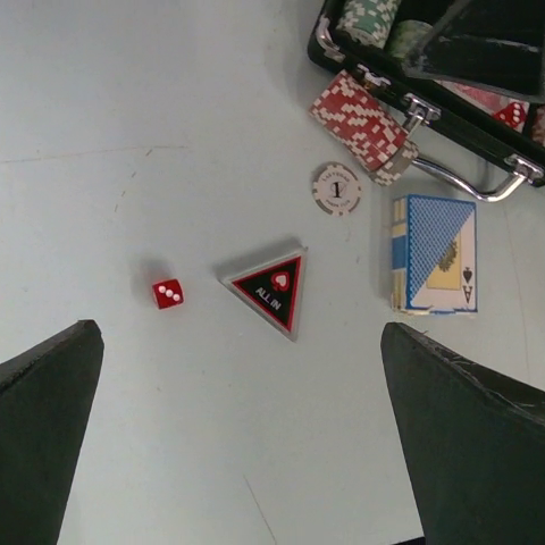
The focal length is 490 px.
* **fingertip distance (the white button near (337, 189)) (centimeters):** 25.5
